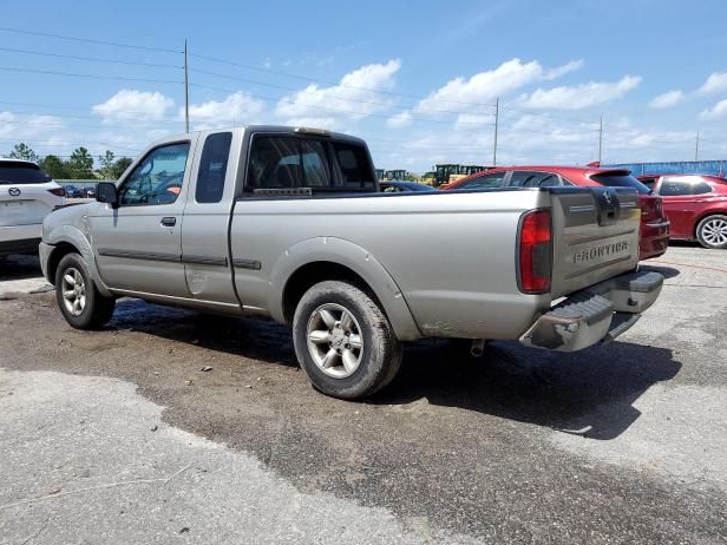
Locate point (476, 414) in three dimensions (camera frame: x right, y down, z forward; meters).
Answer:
(0.73, 0.92, 3.88)

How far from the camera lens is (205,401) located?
4.11 m

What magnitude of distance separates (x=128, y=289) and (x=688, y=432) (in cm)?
465

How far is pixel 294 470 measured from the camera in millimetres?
3109

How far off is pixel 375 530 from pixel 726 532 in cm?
148

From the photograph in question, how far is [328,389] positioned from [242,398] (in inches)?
24.5

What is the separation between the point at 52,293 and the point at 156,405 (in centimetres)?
527

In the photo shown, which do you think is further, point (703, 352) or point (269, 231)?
point (703, 352)

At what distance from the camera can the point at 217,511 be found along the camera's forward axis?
107 inches

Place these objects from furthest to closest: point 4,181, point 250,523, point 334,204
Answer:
1. point 4,181
2. point 334,204
3. point 250,523

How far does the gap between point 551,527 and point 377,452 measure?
105cm

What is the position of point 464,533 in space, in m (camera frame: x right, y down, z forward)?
(0.43, 1.11, 2.54)

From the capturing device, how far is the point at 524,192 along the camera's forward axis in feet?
10.5

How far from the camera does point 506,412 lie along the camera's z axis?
12.8ft

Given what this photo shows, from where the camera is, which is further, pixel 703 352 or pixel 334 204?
pixel 703 352

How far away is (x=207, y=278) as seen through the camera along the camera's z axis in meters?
4.77

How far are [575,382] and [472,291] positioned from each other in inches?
64.9

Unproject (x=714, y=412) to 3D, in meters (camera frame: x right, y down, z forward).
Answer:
(2.29, 0.91, 3.91)

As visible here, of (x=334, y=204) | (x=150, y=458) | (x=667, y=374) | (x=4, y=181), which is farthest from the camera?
(x=4, y=181)

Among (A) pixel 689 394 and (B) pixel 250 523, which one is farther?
(A) pixel 689 394

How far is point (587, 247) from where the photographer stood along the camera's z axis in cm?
371

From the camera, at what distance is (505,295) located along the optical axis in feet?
10.7

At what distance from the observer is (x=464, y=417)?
3.83 m
